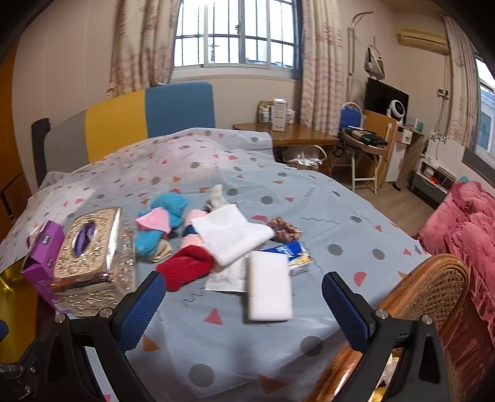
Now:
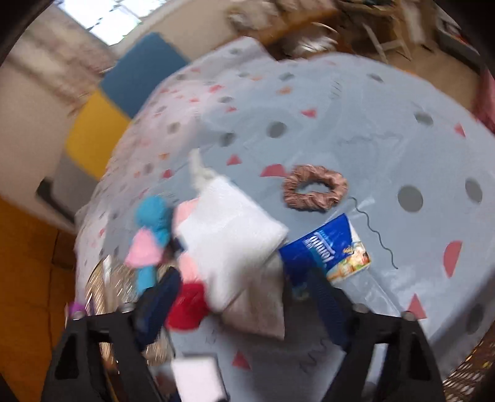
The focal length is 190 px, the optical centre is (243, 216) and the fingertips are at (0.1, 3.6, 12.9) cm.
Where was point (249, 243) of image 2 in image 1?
[245, 238]
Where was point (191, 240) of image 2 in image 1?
[202, 229]
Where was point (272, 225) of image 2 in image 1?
[262, 232]
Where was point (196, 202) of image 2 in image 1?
[210, 212]
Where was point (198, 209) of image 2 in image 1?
[212, 215]
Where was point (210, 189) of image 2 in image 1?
[224, 208]
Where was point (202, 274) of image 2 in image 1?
[208, 247]
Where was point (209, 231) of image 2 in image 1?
[217, 228]
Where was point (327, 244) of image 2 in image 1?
[289, 250]
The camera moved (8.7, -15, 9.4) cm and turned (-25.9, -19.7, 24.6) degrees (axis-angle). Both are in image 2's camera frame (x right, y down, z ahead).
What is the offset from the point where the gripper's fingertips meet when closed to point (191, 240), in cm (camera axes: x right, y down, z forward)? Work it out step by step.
Same point in image 1: (202, 229)
Lens distortion: small
With the camera's turn undone = (202, 229) rotated by (25.9, 19.7, -24.6) degrees = (257, 144)
Parallax in y = 144 - 240 = -96 px
Pixels from centre = 144 - 216 = -72 px
Depth = (focal length * move down - pixels from centre * move ahead) / parallax = (190 * (-15) - (-72) * 9.4) / (-96) = (-2850 - (-676.8)) / (-96) = -2173.2 / (-96) = 22.6 cm
Right of the camera: about -6.3 cm
Down from the camera: about 3.0 cm
Offset = (right, down, depth) - fingertips = (-6.3, 3.0, 22.6) - (0.1, 3.6, 12.9) = (-6.4, -0.6, 9.7) cm
Would the fingertips close on that exact spot? no
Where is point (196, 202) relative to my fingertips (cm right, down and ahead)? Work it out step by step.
Same point in image 1: (210, 212)
Lens distortion: small
With the camera's turn undone = (210, 212) rotated by (25.9, 19.7, -24.6) degrees = (256, 123)
Parallax in y = 123 - 202 = -79 px
Pixels from centre = 123 - 216 = -93 px
Depth = (focal length * move down - pixels from centre * move ahead) / parallax = (190 * (-15) - (-93) * 9.4) / (-79) = (-2850 - (-874.2)) / (-79) = -1975.8 / (-79) = 25.0 cm
Right of the camera = (x - centre x) * depth / focal length = (196 - 243) * 25.0 / 190 = -6.2 cm
Down from the camera = (y - centre y) * depth / focal length = (202 - 216) * 25.0 / 190 = -1.8 cm
Offset = (right, down, depth) - fingertips = (-6.2, -1.8, 25.0) - (0.1, 3.6, 12.9) = (-6.3, -5.4, 12.1) cm
Would the fingertips close on that exact spot? no
